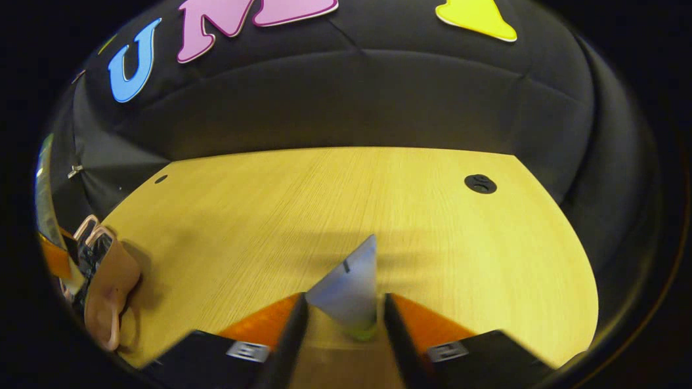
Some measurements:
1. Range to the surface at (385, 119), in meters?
0.38
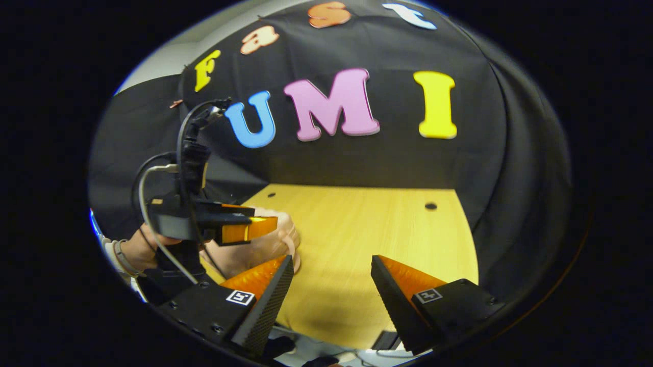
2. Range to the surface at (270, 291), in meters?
0.08
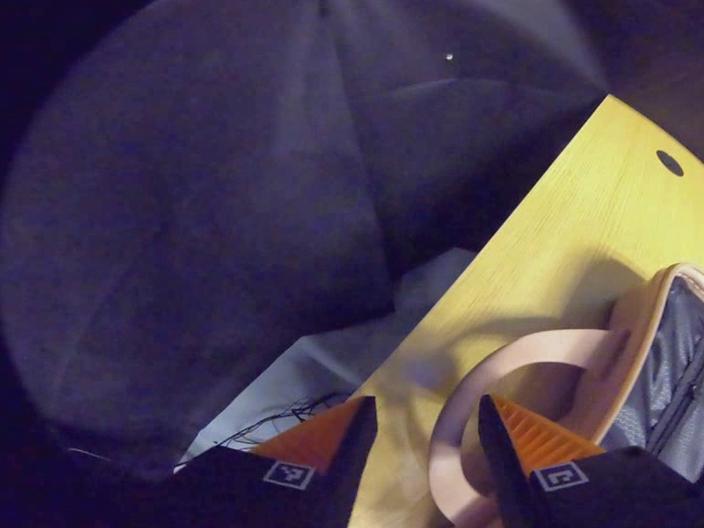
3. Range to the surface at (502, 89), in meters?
0.32
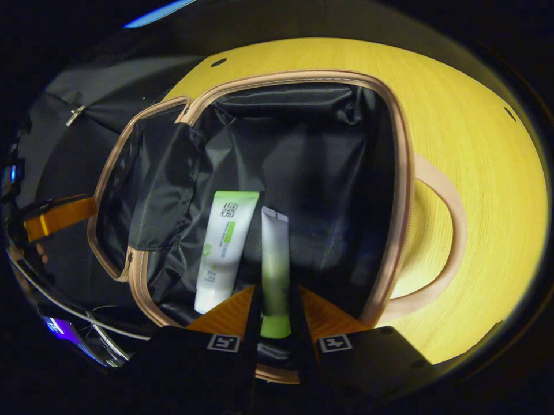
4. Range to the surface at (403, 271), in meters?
0.15
